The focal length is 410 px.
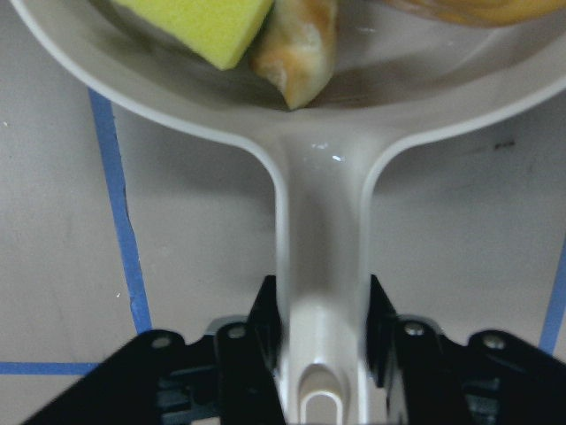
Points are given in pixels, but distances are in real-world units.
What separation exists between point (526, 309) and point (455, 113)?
14.6 cm

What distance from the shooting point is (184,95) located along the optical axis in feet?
0.49

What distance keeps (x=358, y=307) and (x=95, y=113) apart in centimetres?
15.8

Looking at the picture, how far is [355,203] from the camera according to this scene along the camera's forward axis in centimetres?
14.1

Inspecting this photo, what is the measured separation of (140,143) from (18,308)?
123 millimetres

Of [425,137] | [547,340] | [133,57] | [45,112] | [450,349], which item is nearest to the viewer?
[450,349]

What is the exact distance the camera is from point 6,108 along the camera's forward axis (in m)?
0.20

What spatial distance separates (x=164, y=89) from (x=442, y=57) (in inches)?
4.31

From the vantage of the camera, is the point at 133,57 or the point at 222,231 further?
the point at 222,231

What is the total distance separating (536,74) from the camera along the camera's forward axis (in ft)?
0.42

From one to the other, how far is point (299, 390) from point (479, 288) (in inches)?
5.18

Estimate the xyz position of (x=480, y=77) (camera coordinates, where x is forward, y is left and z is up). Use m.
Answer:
(0.149, -0.071, 0.049)

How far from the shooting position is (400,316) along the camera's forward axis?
0.380ft

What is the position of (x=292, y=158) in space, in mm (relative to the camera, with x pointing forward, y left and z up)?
(143, -2, 18)

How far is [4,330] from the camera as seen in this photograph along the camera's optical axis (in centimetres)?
23.6

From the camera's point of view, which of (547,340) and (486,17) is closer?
(486,17)

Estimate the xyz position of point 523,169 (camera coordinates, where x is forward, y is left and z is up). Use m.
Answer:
(0.204, -0.118, 0.021)

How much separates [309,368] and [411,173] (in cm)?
11.2

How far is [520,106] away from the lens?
0.405ft

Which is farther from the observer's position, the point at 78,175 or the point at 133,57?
the point at 78,175

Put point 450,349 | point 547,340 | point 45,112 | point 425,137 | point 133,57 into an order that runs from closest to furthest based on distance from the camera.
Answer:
point 450,349 < point 425,137 < point 133,57 < point 45,112 < point 547,340

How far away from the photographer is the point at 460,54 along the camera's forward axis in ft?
0.53

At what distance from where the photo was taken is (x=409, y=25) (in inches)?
6.50
